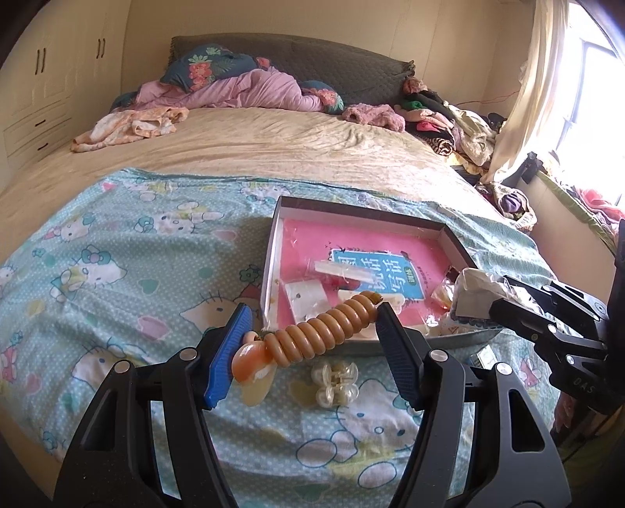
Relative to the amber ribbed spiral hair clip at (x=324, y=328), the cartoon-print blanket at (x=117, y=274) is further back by 12 centimetres.
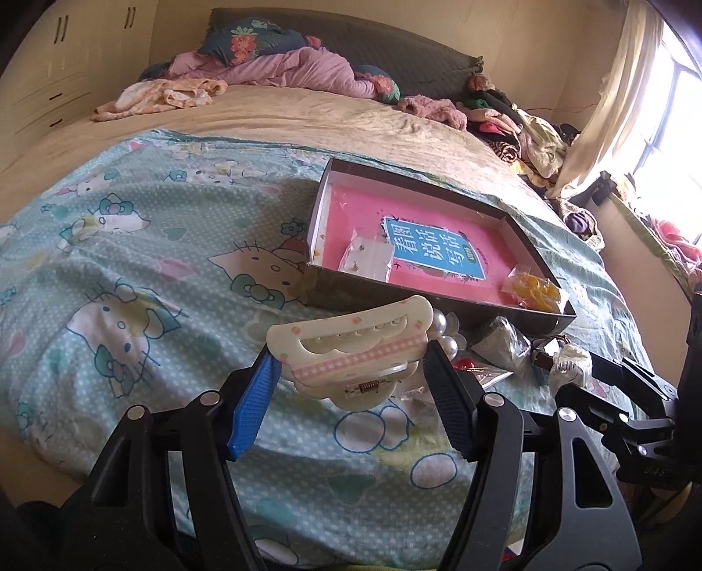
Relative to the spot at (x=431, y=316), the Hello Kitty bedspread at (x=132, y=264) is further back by 5 centimetres.
